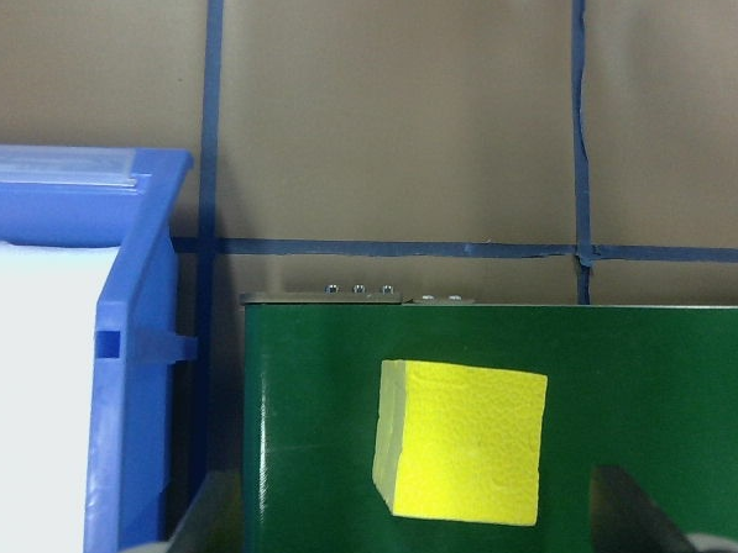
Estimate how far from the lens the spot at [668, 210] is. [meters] 0.376 m
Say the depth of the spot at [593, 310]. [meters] 0.294 m
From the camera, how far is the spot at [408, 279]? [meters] 0.356 m
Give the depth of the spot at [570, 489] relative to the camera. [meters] 0.285 m
